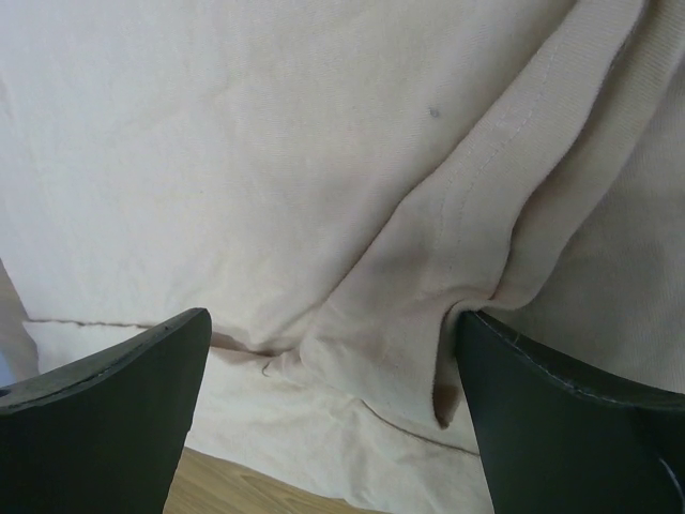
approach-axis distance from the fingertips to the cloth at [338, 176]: 5.3 cm
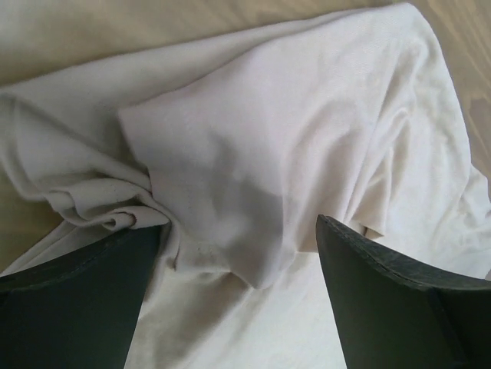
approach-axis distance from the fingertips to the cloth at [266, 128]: 3.8 cm
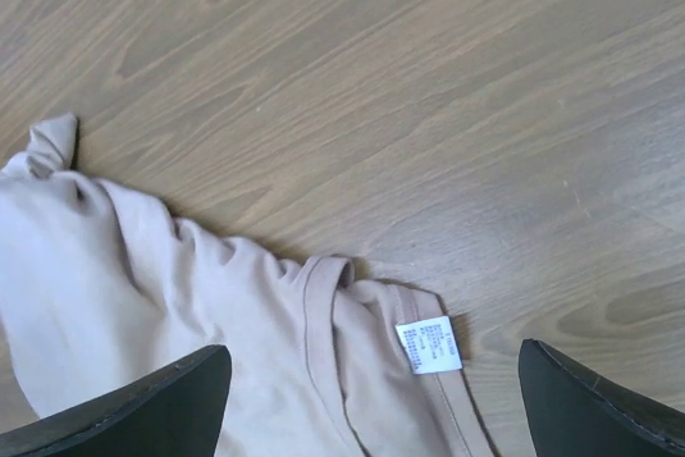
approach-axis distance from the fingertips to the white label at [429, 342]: 8.0 cm
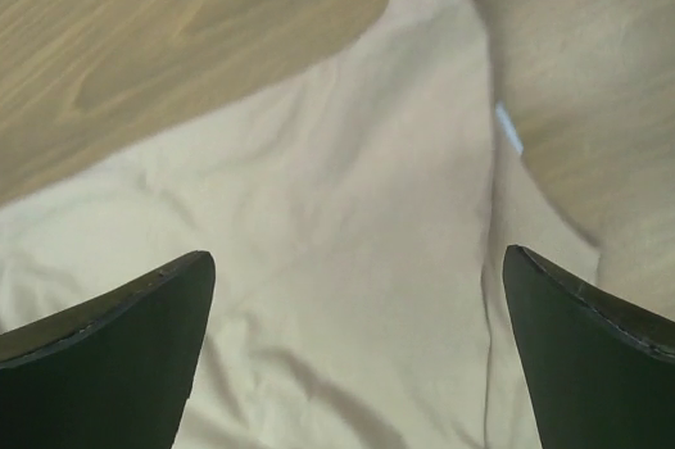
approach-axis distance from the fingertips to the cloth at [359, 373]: 4.4 cm
